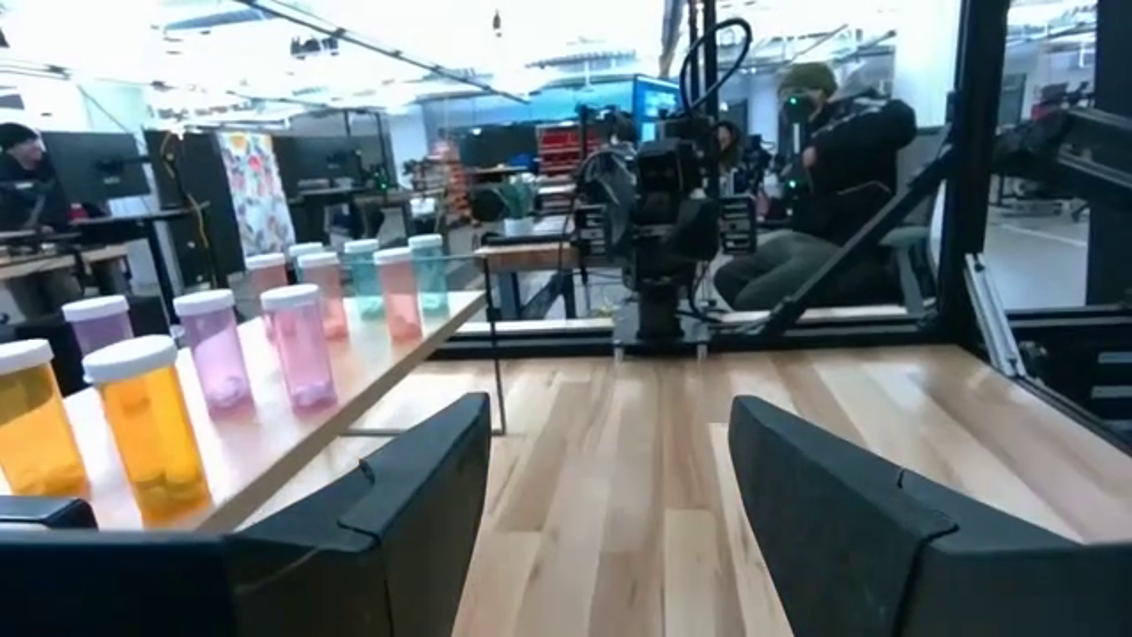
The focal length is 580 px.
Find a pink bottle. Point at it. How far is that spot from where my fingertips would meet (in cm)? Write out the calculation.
Where the fingertips would meet: pixel (622, 423), depth ≈ 11.0 cm
Pink bottle: pixel (289, 301), depth ≈ 26.3 cm
Forward = object depth - fingertip depth = 26.3 - 11.0 = 15.3 cm
Right of the fingertips ≈ -13.9 cm
Down from the fingertips ≈ -2.9 cm
Total distance = √(forward² + right² + down²) = √(15.3² + (-13.9)² + (-2.9)²) = 20.9 cm
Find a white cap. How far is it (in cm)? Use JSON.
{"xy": [135, 356], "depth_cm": 19.2}
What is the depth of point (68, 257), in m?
3.008
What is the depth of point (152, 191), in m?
3.896
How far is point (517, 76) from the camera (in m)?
4.504
